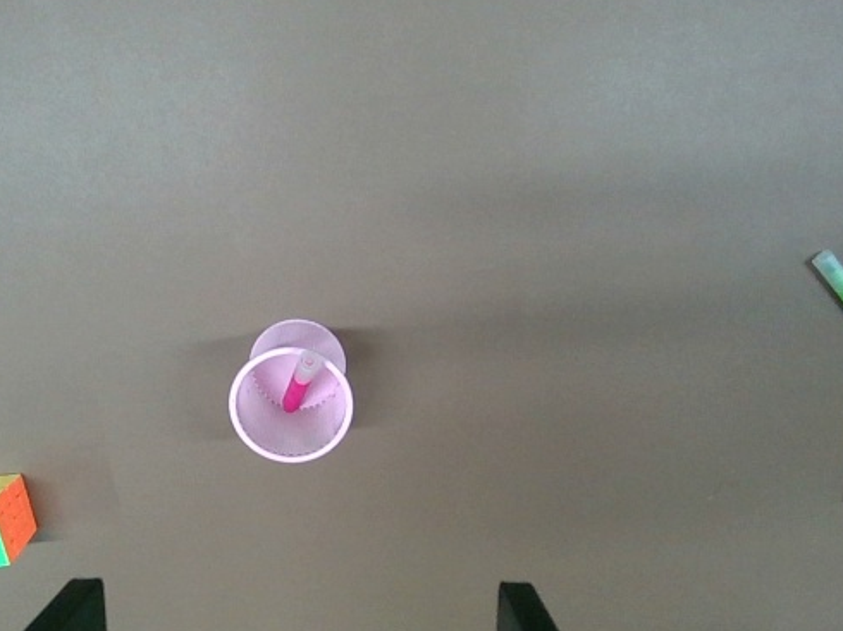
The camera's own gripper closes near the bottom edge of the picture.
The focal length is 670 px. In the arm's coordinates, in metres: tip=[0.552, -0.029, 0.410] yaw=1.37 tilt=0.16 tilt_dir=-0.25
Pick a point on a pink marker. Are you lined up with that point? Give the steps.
Pink marker: at (310, 363)
Spot straight below the gripper: (334, 325)
Error right in the picture ≈ -0.016 m
Error up in the picture ≈ -0.008 m
Picture right, in the arm's axes = (cos(yaw), sin(yaw)) = (cos(1.37), sin(1.37)) = (0.199, 0.980)
Picture up, in the arm's axes = (-sin(yaw), cos(yaw)) = (-0.980, 0.199)
Move = error right * picture right + error up * picture up = -0.016 * (0.199, 0.980) + (-0.008) * (-0.980, 0.199) = (0.005, -0.017) m
New position = tip + move = (0.552, -0.029) + (0.005, -0.017) = (0.557, -0.046) m
Distance to move = sqrt(0.005^2 + (-0.017)^2) = 0.018 m
Lined up (within 0.02 m)? 0.018 < 0.02, so yes
